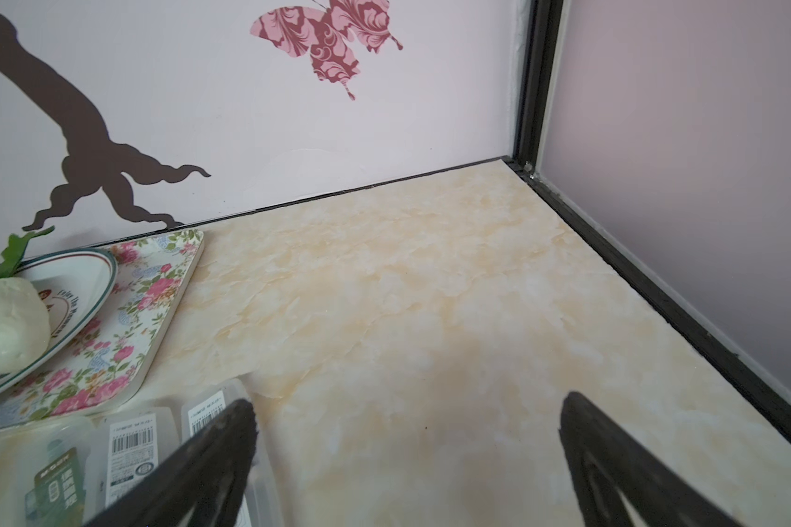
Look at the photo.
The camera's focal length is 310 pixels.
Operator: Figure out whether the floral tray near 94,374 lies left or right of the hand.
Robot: Left
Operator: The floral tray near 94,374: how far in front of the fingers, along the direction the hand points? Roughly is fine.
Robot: 13 cm
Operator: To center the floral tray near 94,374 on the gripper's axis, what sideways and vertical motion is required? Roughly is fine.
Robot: 27 cm to the left and 13 cm down
